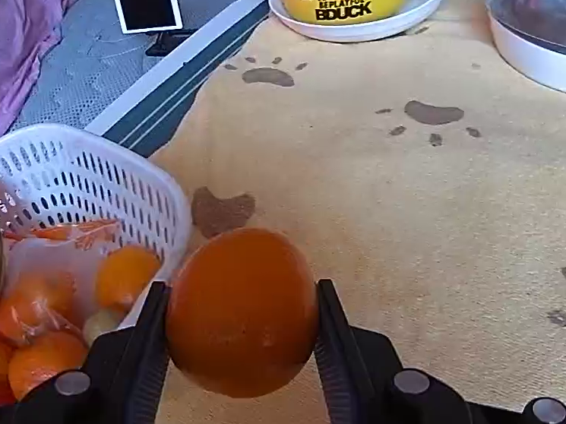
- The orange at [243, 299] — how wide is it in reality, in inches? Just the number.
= 1.3
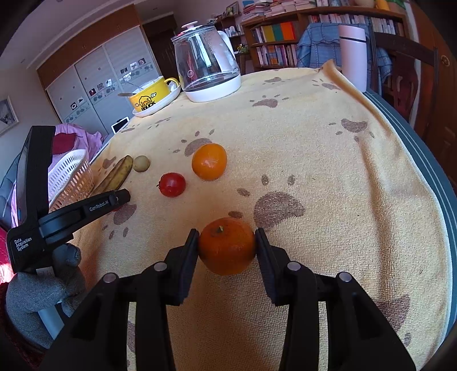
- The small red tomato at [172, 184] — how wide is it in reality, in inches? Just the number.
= 1.2
